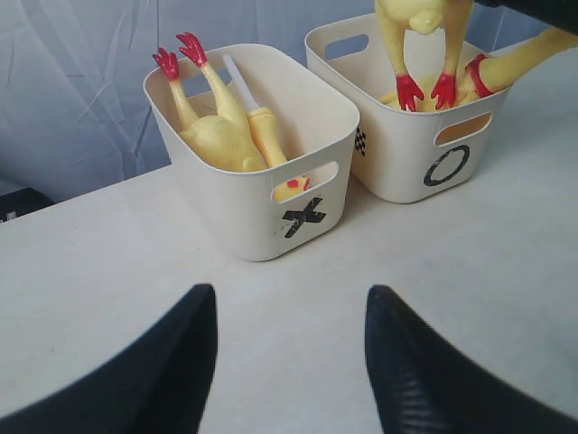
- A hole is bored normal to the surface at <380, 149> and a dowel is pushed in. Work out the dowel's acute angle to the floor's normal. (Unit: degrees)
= 82
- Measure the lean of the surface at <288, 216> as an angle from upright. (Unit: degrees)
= 5
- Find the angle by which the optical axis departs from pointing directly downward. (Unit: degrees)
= 44
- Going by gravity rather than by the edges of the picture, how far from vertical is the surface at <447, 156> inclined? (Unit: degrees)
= 7
